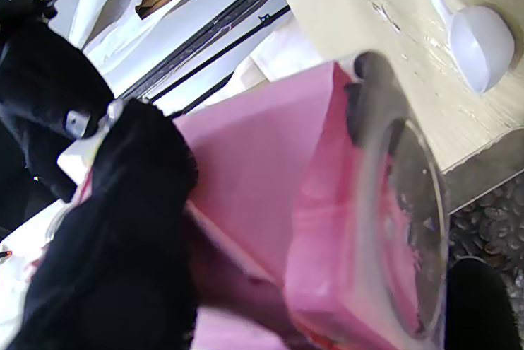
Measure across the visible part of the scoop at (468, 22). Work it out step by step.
Real size ≈ 2.9 cm
Endpoints: (448, 32), (495, 11)
Size in the image = sqrt((495 - 448)^2 + (32 - 11)^2) = 51 px
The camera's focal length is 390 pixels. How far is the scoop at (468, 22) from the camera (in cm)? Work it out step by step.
Depth = focal length * real size / size in the image = 390 * 2.9 / 51 = 22.2 cm
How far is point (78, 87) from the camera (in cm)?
25.4
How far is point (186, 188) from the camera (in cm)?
7.5
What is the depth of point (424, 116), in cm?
45.7
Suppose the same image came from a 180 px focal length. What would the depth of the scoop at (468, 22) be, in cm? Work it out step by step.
Depth = focal length * real size / size in the image = 180 * 2.9 / 51 = 10.2 cm
